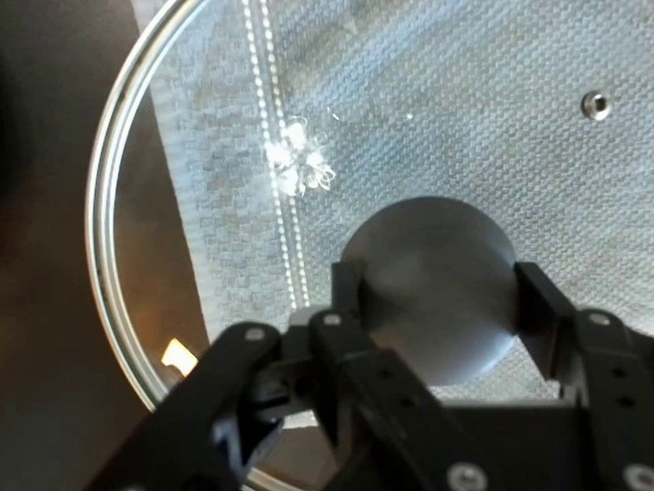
How far away does pixel column 272, row 73 sit from the point where this was shot, in centimetres?
=> 26
Depth of pixel column 85, row 448 from the viewer, in centimetres?
=> 36
Does pixel column 76, row 228 sit beyond the 14 cm mark from the camera?
=> Yep.
Pixel column 111, row 394 from pixel column 639, row 239, distance, in centimetres?
=> 35
Relative to pixel column 214, row 140, how far back does pixel column 111, row 394 sit, in centimetres?
=> 7
Check whether the distance from the camera to pixel column 45, row 387 is below 80 cm.
=> Yep.
Range to pixel column 639, row 239, in centimetres?
=> 29
Between pixel column 214, row 140 and pixel column 272, row 73, how far is it, in centimetres?
=> 5
